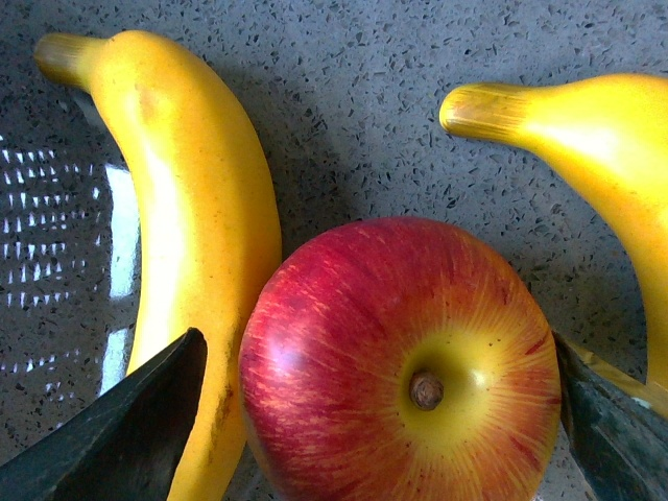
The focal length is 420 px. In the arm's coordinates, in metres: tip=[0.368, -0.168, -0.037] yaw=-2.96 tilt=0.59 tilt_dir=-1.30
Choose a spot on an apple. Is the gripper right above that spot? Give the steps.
Apple: at (344, 314)
Spot straight below the gripper: (370, 343)
Gap right in the image ~ -0.005 m
Gap up in the image ~ 0.009 m
Image right, in the arm's axes = (cos(yaw), sin(yaw)) = (cos(-2.96), sin(-2.96)) = (-0.984, -0.181)
Image up, in the arm's axes = (-sin(yaw), cos(yaw)) = (0.181, -0.984)
Move = gap right * image right + gap up * image up = -0.005 * (-0.984, -0.181) + 0.009 * (0.181, -0.984) = (0.007, -0.008) m
Target = tip + move = (0.368, -0.168) + (0.007, -0.008) = (0.375, -0.176) m
Distance to move = sqrt(0.007**2 + (-0.008)**2) = 0.011 m
Lined up (within 0.02 m)? 0.011 < 0.02, so yes
